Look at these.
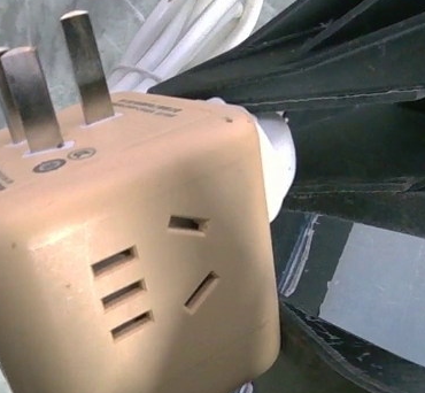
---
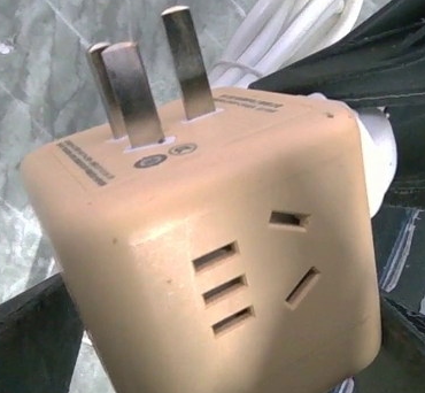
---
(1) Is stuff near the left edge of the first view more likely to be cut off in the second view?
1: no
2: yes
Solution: 1: no
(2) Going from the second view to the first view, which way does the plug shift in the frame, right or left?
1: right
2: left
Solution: 2: left
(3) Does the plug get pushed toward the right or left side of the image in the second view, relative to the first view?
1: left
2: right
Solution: 2: right
